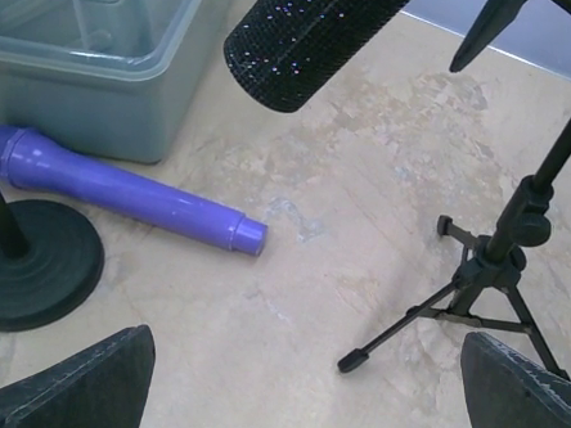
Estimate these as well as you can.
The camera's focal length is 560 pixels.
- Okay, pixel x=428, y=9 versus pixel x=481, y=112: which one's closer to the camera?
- Pixel x=481, y=112
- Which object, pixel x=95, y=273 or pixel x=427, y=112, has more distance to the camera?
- Pixel x=427, y=112
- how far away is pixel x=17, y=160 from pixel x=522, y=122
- Approximately 19in
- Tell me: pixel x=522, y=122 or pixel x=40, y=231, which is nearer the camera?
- Pixel x=40, y=231
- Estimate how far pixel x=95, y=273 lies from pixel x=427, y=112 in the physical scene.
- Approximately 14in
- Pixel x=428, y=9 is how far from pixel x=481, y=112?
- Approximately 8in
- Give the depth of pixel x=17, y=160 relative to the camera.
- Approximately 17in
